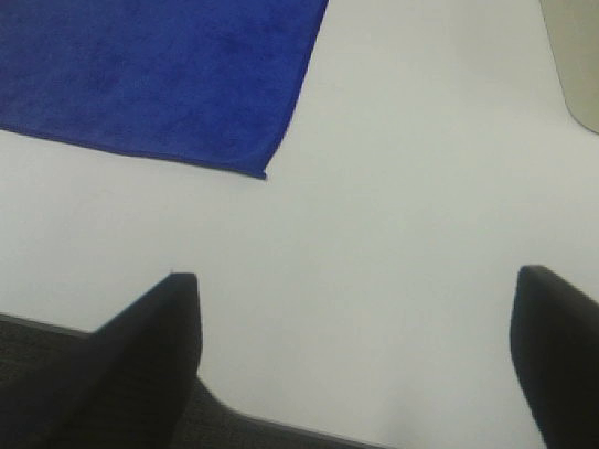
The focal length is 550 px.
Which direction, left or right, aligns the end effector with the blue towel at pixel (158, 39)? Left
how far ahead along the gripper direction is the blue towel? 34.6 centimeters
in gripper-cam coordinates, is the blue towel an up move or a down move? Up
